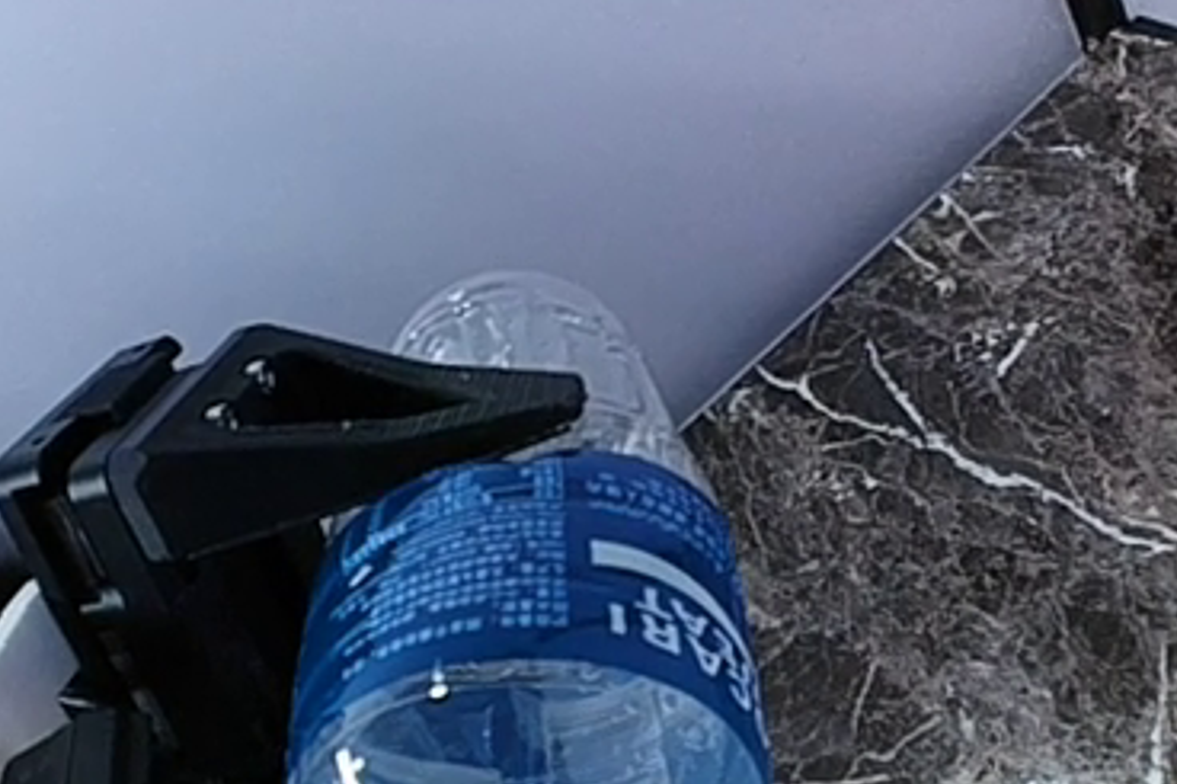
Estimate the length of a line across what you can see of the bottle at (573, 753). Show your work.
Actual size ≈ 5.9 cm
Opposite edges: (292, 753), (766, 753)
Size in pixels = 766 - 292 = 474 px
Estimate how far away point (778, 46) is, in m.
0.593
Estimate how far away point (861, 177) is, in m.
0.653
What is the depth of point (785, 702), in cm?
49.4
